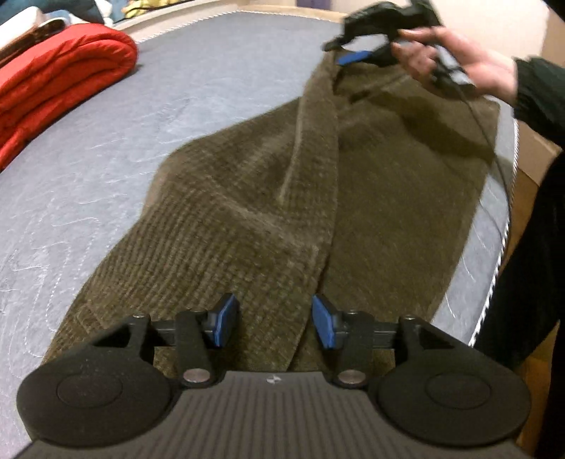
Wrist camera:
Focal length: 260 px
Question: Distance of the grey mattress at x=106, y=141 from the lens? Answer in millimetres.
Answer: 392 mm

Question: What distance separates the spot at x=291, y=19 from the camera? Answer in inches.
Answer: 36.7 in

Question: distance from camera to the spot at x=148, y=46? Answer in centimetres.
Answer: 85.3 cm

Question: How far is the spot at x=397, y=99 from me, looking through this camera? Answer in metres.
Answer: 0.383 m

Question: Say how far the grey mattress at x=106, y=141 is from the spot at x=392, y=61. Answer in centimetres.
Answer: 51.0 cm

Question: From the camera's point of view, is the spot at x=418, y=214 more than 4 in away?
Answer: yep

